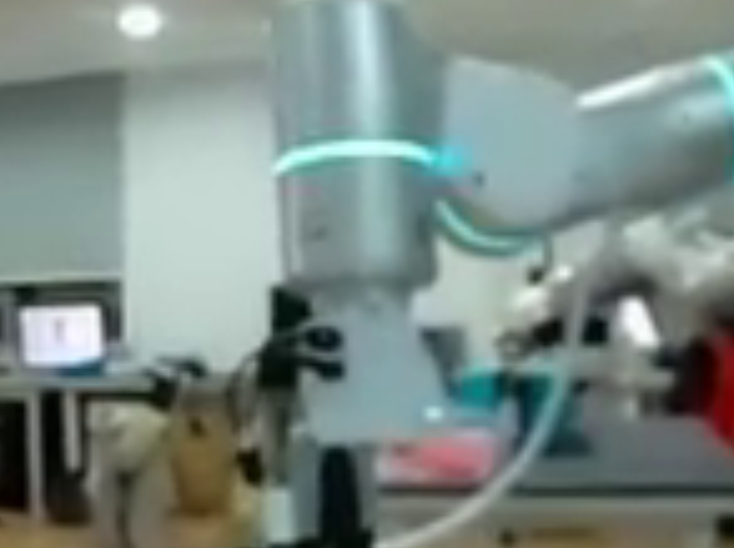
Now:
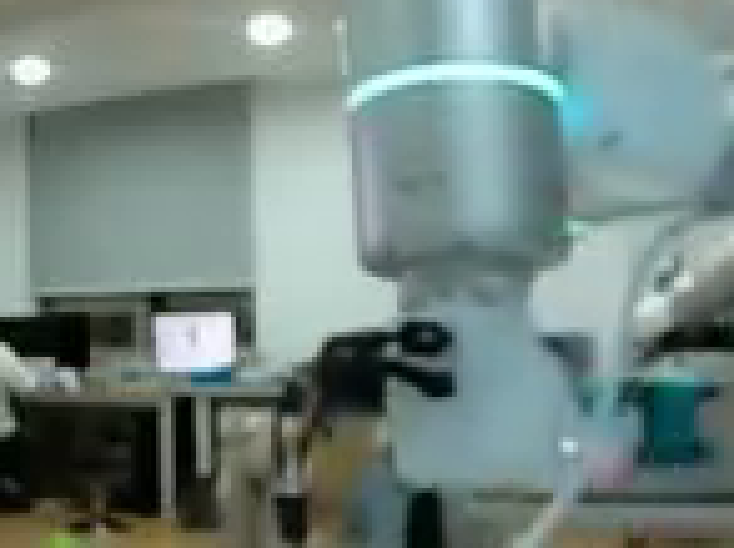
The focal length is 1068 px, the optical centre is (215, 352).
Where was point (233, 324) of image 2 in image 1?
[100, 317]
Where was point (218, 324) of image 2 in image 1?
[85, 317]
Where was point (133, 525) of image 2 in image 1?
[2, 520]
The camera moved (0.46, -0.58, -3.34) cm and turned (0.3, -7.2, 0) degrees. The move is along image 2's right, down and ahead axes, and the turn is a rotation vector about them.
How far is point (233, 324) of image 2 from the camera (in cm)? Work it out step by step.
In image 1: (100, 317)
Lens distortion: small
Corrected for the turn = (100, 317) rotated by (-0.3, 7.2, 0) degrees = (235, 323)
Shift in x = 235 - 233 = 2 px, too small to triangulate
Depth by eye: about 536.5 cm
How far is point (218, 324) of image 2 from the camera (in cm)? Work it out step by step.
In image 1: (85, 317)
Lens distortion: small
Corrected for the turn = (85, 317) rotated by (-0.3, 7.2, 0) degrees = (220, 323)
Shift in x = 220 - 218 = 2 px, too small to triangulate
Depth by eye: about 533.1 cm
